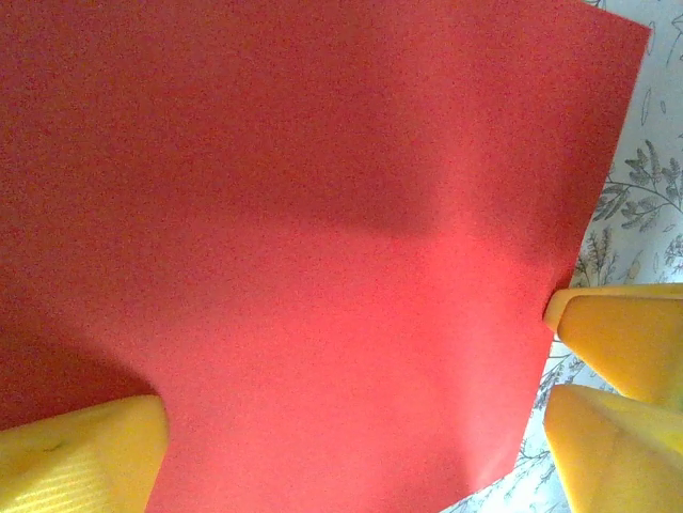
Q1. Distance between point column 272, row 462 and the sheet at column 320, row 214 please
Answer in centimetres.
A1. It's about 7.4 cm.

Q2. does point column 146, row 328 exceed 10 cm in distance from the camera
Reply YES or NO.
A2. NO

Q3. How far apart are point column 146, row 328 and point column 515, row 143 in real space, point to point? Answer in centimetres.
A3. That's roughly 11.3 cm.

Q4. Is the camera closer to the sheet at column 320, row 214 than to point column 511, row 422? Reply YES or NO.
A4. YES

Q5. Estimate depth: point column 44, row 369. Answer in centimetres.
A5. 7.8 cm from the camera.

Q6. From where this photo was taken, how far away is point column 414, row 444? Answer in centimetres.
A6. It's about 15.4 cm away.

